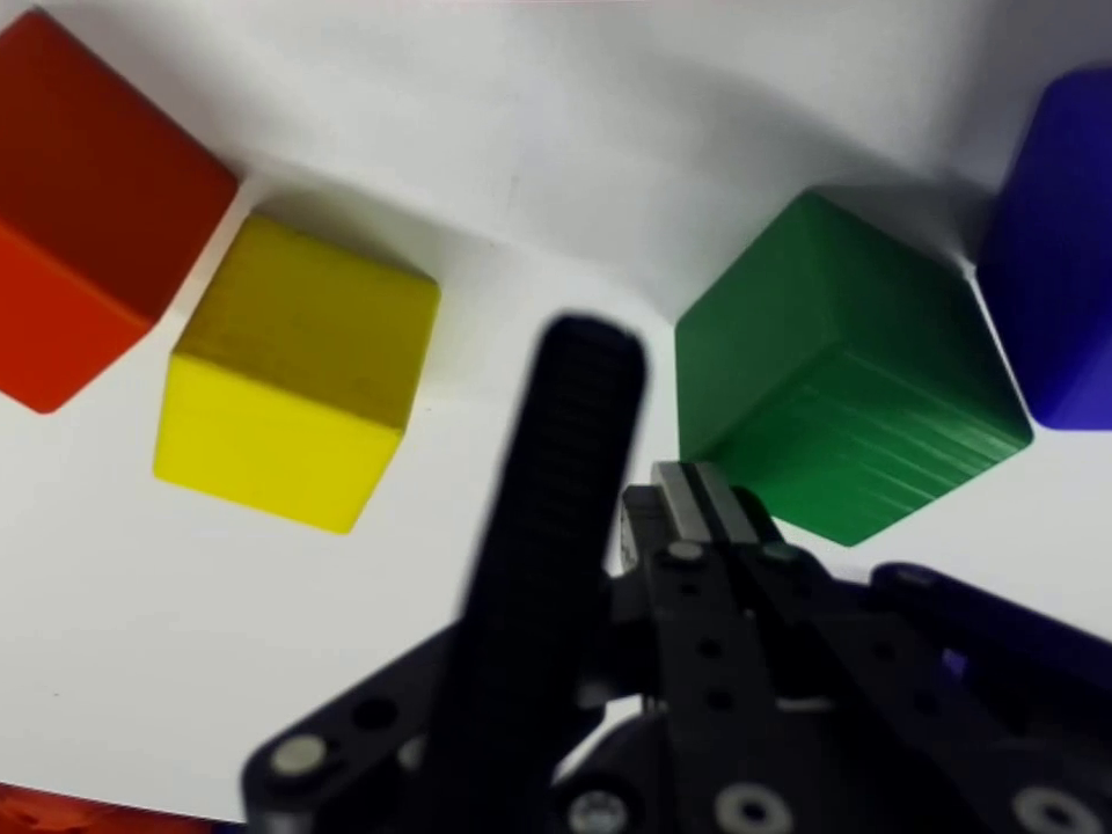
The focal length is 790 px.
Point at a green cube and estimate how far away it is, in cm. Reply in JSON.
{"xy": [846, 370], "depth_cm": 14.3}
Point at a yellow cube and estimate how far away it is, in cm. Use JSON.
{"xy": [299, 358], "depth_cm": 17.2}
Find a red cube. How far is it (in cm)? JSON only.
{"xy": [22, 220], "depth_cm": 14.2}
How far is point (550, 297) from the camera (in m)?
0.205
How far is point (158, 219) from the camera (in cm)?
16.4
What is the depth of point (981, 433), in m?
0.150
